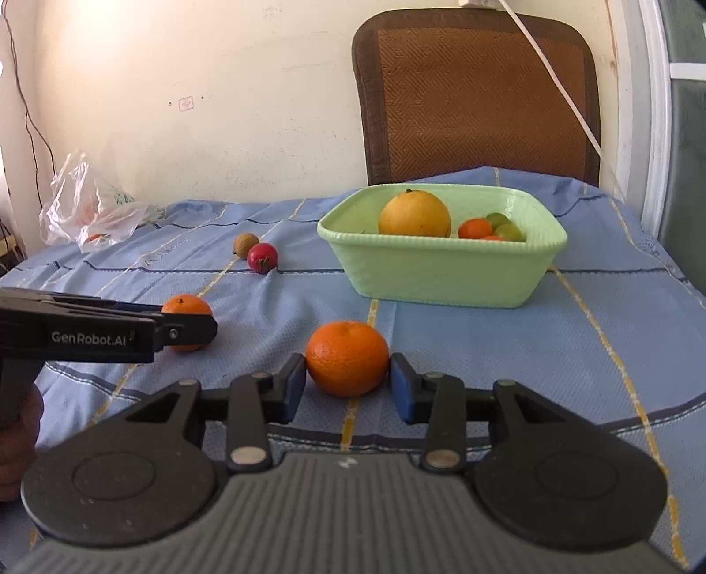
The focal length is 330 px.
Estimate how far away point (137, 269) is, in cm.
33.8
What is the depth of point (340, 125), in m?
0.470
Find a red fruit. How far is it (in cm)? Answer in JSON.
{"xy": [263, 258], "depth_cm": 28.1}
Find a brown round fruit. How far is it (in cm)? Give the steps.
Pixel: (245, 242)
Edges: (234, 254), (252, 233)
Apparent span = sqrt((252 - 234)^2 + (254 - 233)^2) = 28 px
Real span: about 2.7 cm
Distance from the camera = focal length * real span / apparent span = 330 * 2.7 / 28 = 31.8 cm
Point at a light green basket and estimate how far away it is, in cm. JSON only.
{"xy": [433, 276], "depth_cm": 20.1}
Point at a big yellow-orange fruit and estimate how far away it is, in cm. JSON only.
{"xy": [415, 212], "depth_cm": 25.5}
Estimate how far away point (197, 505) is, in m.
0.041
